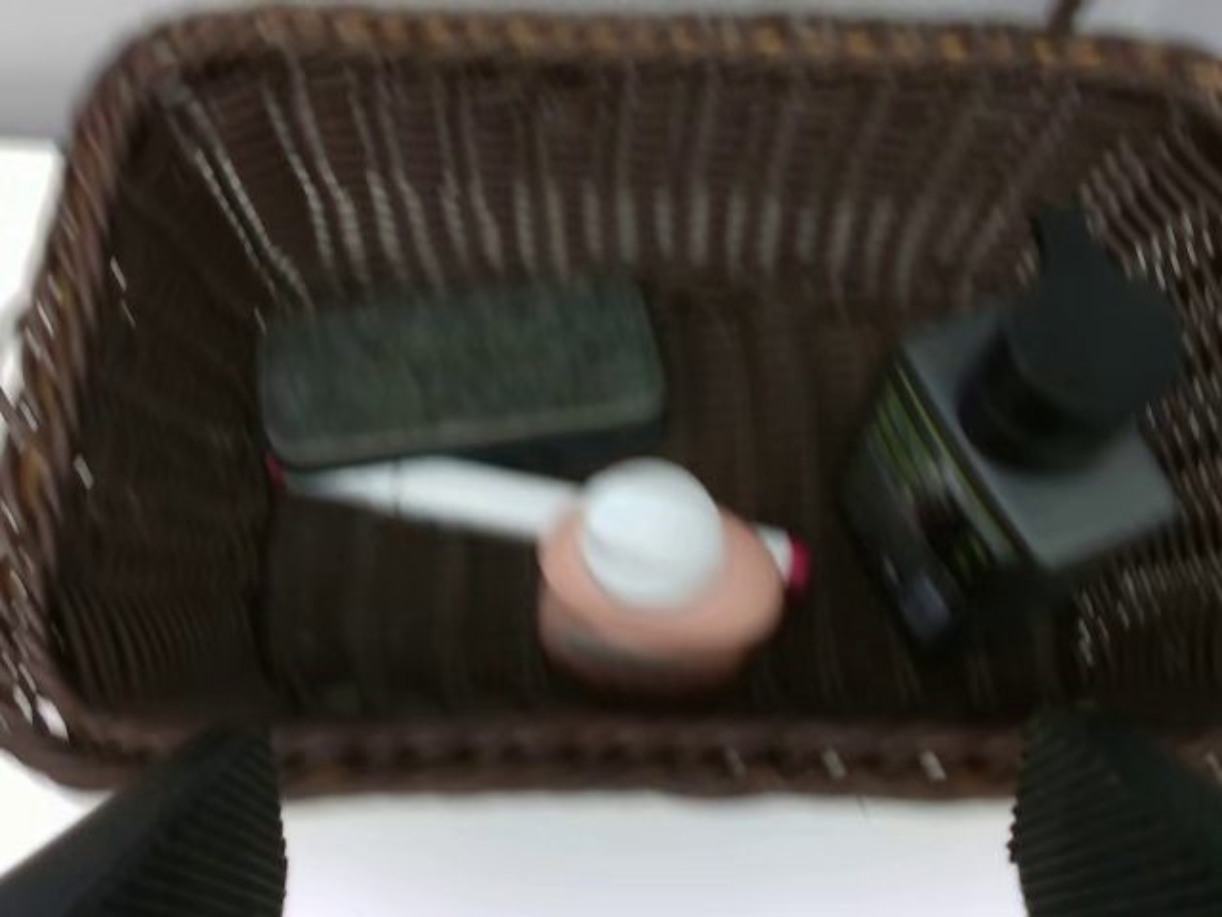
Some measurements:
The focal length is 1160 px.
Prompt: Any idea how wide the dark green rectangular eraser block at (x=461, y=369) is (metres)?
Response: around 0.055 metres

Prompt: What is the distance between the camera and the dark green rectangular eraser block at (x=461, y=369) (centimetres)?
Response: around 37.1 centimetres

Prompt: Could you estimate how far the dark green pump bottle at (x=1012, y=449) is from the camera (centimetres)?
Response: around 26.5 centimetres

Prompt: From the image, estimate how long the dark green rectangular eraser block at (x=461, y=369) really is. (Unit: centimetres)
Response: around 12.7 centimetres

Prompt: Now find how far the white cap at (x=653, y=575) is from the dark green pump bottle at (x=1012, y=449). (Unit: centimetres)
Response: around 9.8 centimetres

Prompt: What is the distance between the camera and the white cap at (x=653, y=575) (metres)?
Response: around 0.312 metres

